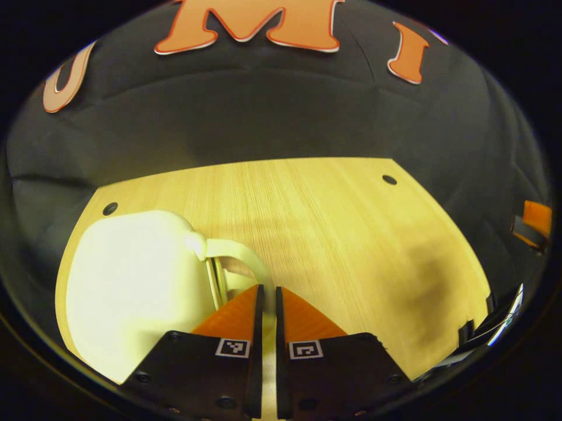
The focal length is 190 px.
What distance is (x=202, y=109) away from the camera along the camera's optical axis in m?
0.285

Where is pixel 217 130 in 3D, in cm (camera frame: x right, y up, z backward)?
(-12.8, 18.9, -33.9)

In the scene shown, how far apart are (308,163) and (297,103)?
0.726ft

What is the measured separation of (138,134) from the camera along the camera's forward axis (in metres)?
0.286

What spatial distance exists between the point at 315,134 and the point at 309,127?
0.029 metres

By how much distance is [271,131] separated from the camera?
1.214ft

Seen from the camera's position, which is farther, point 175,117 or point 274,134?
point 274,134

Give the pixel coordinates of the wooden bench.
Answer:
[341,233]

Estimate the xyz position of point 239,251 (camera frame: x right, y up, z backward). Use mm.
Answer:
(-36, -40, -154)

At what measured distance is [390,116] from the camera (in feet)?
1.240

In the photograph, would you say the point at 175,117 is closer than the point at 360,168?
Yes

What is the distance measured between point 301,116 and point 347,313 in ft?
1.432

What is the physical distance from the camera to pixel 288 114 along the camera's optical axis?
13.34 inches

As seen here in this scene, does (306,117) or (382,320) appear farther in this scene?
(306,117)

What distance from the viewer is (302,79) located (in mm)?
271

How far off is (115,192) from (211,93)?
1.480 feet

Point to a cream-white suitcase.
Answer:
[137, 293]

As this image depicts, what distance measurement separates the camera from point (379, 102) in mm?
340

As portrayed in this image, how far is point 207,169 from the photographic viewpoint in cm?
46.9
